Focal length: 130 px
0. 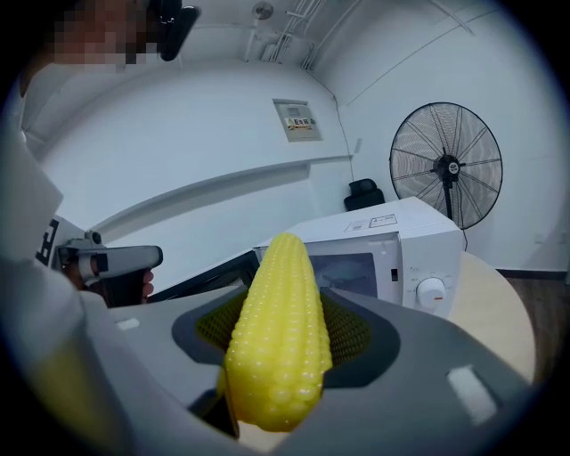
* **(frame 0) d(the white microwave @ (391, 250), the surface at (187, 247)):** 1242 millimetres.
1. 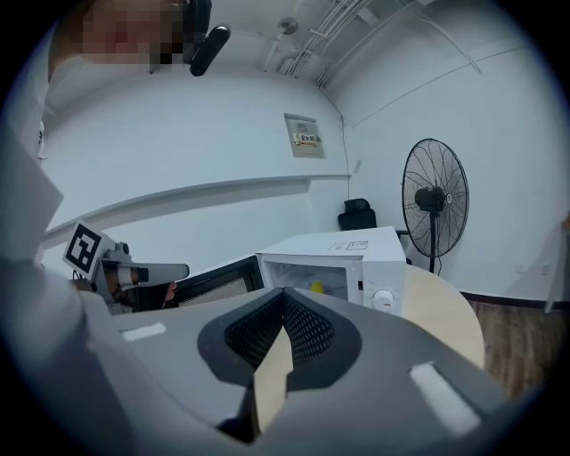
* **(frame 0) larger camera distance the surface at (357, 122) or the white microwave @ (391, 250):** The surface at (357, 122).
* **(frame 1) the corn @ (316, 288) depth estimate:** 448 millimetres.
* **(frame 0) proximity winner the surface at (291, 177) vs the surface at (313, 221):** The surface at (313, 221).
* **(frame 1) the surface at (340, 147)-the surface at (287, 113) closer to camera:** The surface at (287, 113).
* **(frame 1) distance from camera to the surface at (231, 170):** 1019 millimetres.
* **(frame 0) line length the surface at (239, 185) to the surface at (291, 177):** 505 millimetres.
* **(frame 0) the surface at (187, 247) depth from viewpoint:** 952 millimetres.
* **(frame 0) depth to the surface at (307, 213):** 1342 millimetres.
